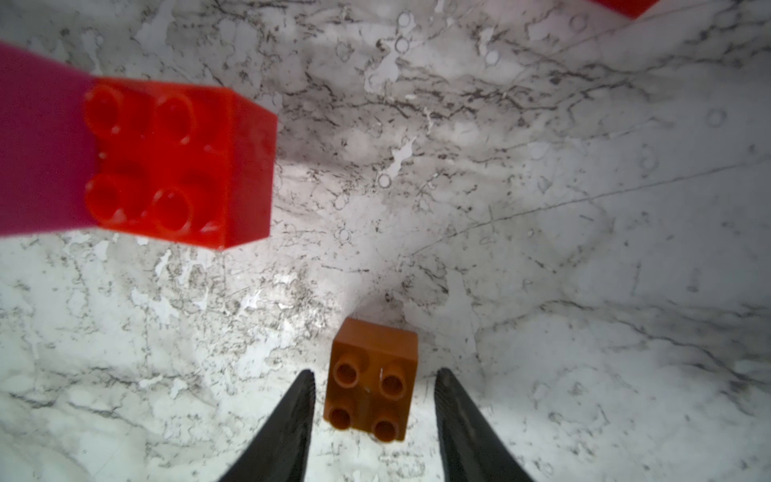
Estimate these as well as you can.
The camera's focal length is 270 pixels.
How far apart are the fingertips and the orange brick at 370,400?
Measured from the fingertips, the orange brick at 370,400 is 6 millimeters away.
